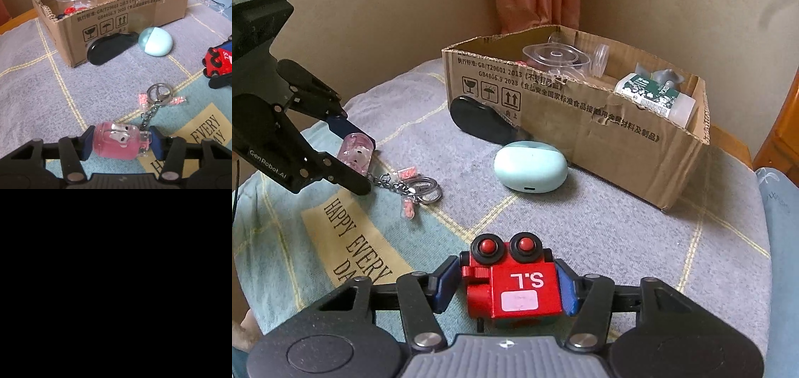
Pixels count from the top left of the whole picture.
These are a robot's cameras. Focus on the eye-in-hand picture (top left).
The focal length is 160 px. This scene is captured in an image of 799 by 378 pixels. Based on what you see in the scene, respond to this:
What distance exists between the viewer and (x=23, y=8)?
2.329 feet

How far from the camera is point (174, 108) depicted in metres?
0.180

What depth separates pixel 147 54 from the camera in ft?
0.753

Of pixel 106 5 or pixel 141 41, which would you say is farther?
pixel 141 41

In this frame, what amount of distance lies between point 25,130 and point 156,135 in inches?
5.69

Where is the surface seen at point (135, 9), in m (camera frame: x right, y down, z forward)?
(0.026, -0.117, 0.201)

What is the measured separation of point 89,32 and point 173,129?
0.492 feet

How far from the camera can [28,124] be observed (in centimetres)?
16.8

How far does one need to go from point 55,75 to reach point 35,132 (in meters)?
0.084

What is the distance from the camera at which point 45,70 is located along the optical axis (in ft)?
0.702

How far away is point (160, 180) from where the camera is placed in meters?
0.057

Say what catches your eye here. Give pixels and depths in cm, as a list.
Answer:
- pink keychain charm [117, 141]: 13.4 cm
- mint case [156, 44]: 21.4 cm
- open cardboard box [135, 10]: 20.3 cm

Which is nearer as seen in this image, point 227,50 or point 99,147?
point 99,147

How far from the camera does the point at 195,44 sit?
24.6 cm

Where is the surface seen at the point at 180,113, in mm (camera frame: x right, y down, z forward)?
(75, 22, 177)

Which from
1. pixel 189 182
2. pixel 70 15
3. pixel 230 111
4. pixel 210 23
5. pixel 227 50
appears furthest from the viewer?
pixel 210 23

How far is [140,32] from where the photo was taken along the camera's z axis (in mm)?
244

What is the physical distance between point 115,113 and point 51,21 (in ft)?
0.413
